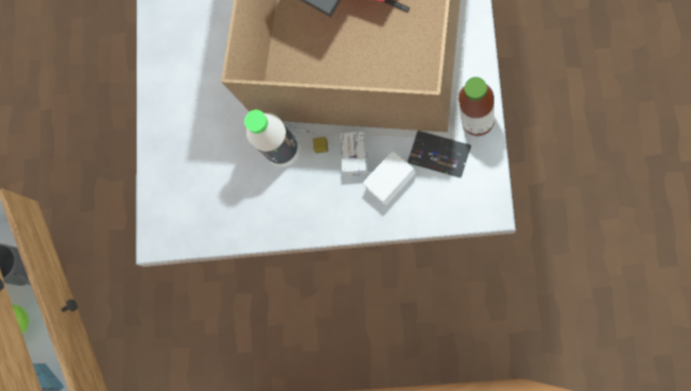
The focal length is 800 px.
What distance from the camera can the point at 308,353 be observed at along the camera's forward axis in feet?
5.942

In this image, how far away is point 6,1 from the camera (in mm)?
2158

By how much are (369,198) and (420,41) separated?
0.846 ft

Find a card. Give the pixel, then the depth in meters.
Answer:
(439, 154), 1.196 meters

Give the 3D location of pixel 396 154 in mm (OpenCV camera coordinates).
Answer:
(75, -60, 1176)

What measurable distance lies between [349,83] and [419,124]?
140 mm

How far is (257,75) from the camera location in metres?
1.235

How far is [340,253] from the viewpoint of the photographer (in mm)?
1847

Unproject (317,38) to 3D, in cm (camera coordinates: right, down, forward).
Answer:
(-4.4, -24.8, 127.1)

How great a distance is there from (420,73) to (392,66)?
0.154 feet

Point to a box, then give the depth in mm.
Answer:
(355, 153), 1191 mm

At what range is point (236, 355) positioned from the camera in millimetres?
1841

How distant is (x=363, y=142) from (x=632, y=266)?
0.834 metres

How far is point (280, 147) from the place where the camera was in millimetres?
1159

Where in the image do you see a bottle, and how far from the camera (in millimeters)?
[477,106], 1080 millimeters

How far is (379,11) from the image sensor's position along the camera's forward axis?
1.262 m

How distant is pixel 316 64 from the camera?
1.261 meters
